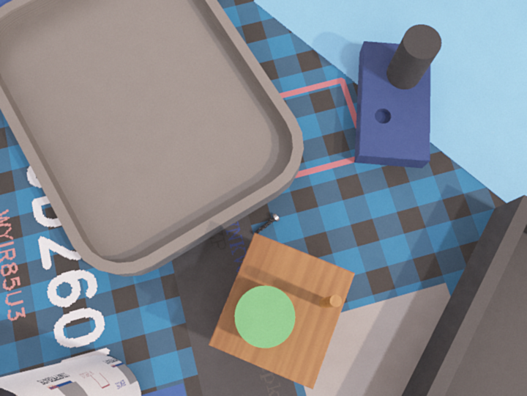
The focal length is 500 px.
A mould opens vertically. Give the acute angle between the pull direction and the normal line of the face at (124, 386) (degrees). Around 90 deg
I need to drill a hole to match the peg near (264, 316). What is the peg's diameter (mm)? Around 28 mm
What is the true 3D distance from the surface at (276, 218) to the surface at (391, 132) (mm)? Around 90 mm
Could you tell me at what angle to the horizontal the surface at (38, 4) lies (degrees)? Around 90 deg
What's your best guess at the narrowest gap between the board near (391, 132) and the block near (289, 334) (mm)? Around 73 mm
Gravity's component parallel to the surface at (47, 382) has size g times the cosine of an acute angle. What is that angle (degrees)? Around 0 deg
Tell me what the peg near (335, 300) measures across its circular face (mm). Around 5 mm
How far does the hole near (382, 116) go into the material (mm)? Around 5 mm
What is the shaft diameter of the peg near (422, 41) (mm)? Around 22 mm
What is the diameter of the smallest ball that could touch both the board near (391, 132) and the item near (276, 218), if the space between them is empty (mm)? Around 62 mm
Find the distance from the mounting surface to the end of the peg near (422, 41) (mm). Around 39 mm
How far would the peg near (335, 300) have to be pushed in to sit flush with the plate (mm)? Around 42 mm
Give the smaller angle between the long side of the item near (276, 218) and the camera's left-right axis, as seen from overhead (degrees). Around 38 deg
